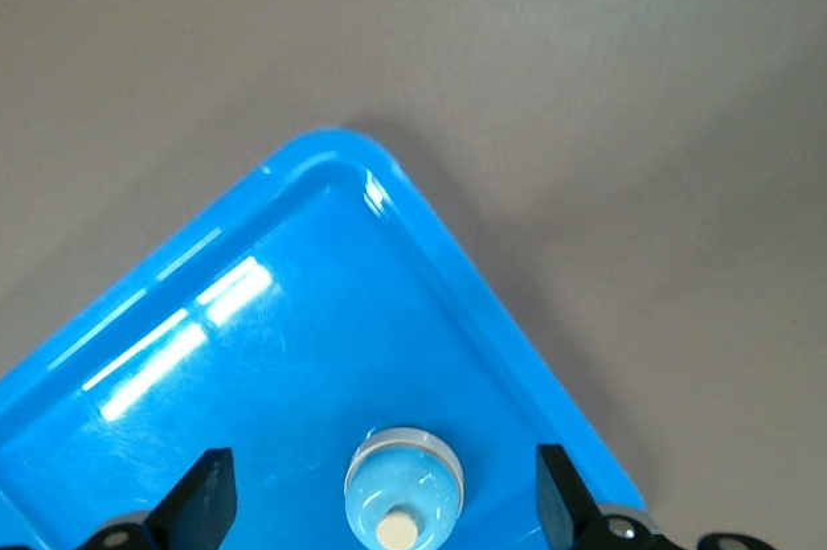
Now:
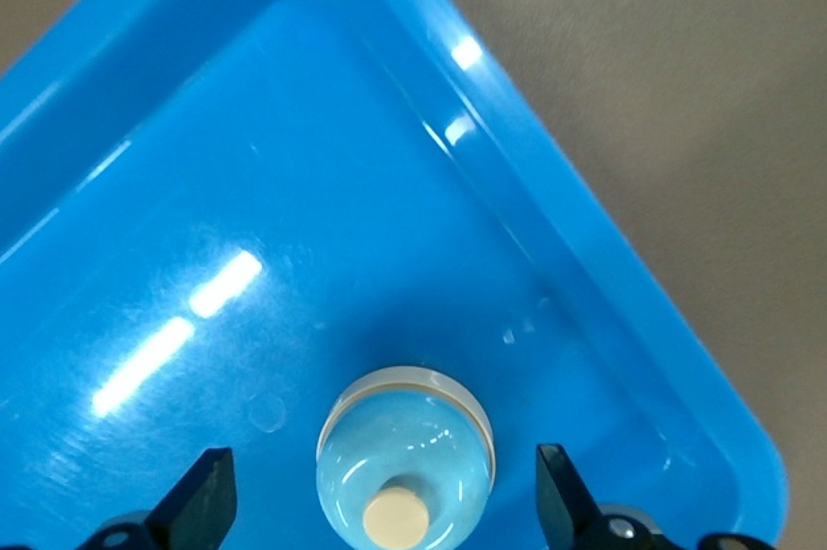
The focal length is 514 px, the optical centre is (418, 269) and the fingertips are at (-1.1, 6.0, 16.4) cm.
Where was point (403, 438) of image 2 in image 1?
[402, 478]
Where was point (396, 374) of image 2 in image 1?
[400, 435]
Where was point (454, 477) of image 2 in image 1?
[434, 505]
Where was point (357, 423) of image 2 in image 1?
[373, 468]
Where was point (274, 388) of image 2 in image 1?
[315, 439]
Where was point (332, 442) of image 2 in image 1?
[356, 479]
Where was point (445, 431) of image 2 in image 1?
[429, 474]
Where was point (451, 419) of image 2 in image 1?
[434, 467]
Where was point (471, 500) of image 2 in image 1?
[446, 519]
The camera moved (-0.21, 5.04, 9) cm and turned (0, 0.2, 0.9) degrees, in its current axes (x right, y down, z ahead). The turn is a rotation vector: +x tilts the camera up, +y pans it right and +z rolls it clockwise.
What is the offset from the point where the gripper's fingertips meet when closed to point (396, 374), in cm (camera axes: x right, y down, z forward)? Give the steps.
Same point in image 1: (400, 435)
Lens distortion: small
Corrected for the turn = (400, 435) rotated by (0, -0.2, -0.9) degrees = (401, 435)
Disparity in y = 435 − 374 = 61 px
Pixels from centre = 435 − 269 = 166 px
Depth = (focal length × move down − pixels from centre × move ahead) ÷ disparity = (514 × 5.04 − 166 × 9) ÷ 61 = (2590.56 − 1494) ÷ 61 = 1096.56 ÷ 61 = 18.0 cm
Right of the camera = (x − centre x) × depth ÷ focal length = (396 − 418) × 18.0 ÷ 514 = -0.8 cm
Down from the camera = (y − centre y) × depth ÷ focal length = (374 − 269) × 18.0 ÷ 514 = 3.7 cm
From the fingertips = (right, down, depth) − fingertips = (-0.8, 3.7, 18.0) − (-1.1, 6.0, 16.4) = (0.3, -2.3, 1.6) cm
Between the fingers? no
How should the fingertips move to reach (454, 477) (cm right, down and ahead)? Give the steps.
Same point in image 1: (434, 505)
Lens distortion: small
Corrected for the turn = (434, 505) rotated by (0, -0.2, -0.9) degrees = (436, 505)
Disparity in y = 505 − 477 = 28 px
Pixels from centre = 505 − 269 = 236 px
Depth = (focal length × move down − pixels from centre × move ahead) ÷ disparity = (514 × 5.04 − 236 × 9) ÷ 28 = (2590.56 − 2124) ÷ 28 = 466.56 ÷ 28 = 16.7 cm
Right of the camera = (x − centre x) × depth ÷ focal length = (454 − 418) × 16.7 ÷ 514 = 1.2 cm
Down from the camera = (y − centre y) × depth ÷ focal length = (477 − 269) × 16.7 ÷ 514 = 6.8 cm
From the fingertips = (right, down, depth) − fingertips = (1.2, 6.8, 16.7) − (-1.1, 6.0, 16.4) = (2.3, 0.8, 0.3) cm
Between the fingers? maybe
